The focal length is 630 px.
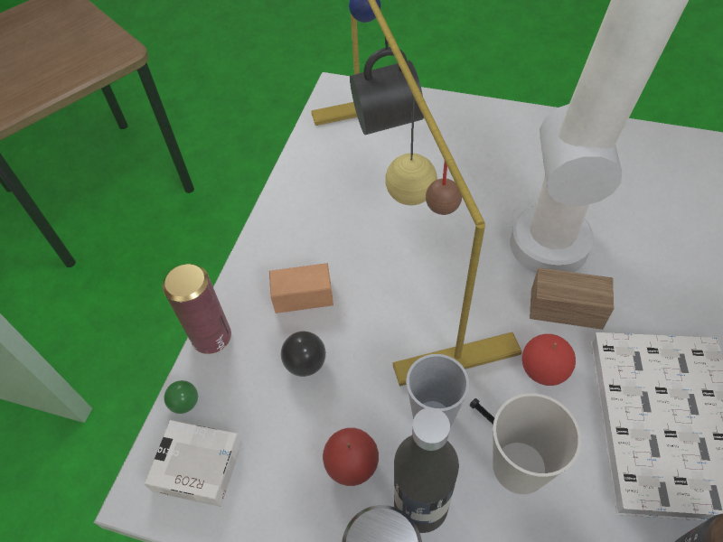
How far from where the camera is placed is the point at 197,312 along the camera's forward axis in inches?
28.82

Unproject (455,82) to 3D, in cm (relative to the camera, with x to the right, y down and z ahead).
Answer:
(30.5, -61.4, 205.0)

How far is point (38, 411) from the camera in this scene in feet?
4.719

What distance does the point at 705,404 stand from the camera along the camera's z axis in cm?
72.3

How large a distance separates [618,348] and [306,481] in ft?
1.335

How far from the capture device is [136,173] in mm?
1868

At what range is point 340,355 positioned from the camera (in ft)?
2.649

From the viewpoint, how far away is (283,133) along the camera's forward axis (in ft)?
6.379

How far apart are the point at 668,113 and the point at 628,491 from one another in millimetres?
1585

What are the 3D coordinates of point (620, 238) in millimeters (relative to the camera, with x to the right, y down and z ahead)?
(369, -46, 897)

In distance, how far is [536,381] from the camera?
0.754 m

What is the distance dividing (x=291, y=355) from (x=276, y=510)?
17.4 cm

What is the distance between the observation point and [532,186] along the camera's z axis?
961 mm

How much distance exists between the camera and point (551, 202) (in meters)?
0.786

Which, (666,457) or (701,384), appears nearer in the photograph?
(666,457)

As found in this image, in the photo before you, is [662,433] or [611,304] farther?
[611,304]

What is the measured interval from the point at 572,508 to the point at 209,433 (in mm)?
413

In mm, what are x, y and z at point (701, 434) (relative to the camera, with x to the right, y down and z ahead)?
(380, 183, 703)

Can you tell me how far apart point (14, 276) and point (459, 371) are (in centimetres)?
142.0

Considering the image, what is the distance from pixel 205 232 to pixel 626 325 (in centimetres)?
120.6
